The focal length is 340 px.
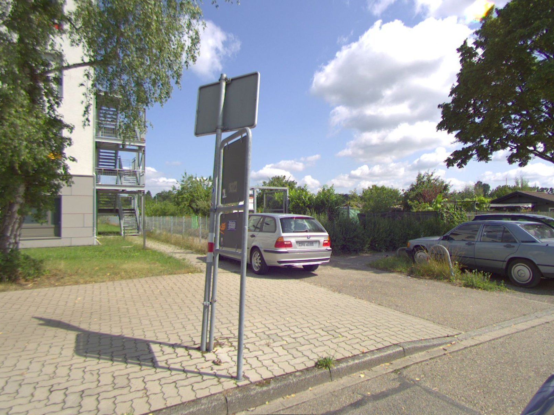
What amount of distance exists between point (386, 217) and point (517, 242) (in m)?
6.36

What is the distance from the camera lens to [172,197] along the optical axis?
34.7 m

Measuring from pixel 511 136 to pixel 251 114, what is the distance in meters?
13.1

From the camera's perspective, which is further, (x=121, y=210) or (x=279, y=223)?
(x=121, y=210)

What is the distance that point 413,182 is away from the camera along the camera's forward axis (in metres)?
30.7

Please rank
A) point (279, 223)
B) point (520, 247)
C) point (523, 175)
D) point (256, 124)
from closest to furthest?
point (256, 124) < point (520, 247) < point (279, 223) < point (523, 175)

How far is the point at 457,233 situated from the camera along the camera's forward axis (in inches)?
352

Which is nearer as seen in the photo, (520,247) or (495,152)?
(520,247)

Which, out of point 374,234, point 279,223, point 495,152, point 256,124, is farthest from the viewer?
point 495,152

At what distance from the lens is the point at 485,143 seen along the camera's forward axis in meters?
14.4

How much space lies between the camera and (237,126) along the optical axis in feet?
12.5

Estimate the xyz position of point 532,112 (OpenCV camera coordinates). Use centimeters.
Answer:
(1006, -362, 1324)

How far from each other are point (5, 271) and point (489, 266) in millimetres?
10157

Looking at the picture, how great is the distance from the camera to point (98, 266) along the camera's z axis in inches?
348

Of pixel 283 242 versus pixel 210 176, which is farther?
pixel 210 176

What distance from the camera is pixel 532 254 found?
706 centimetres

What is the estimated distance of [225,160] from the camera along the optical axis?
3690 mm

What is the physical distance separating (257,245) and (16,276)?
4806 mm

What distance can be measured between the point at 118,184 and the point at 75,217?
6607 mm

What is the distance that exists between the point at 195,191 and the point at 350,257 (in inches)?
1025

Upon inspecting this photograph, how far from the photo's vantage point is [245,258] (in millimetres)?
8670

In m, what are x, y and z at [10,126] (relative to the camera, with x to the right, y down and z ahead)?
(-4.13, -1.21, 5.44)

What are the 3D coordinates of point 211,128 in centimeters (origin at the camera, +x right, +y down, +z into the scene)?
(-76, -89, 399)
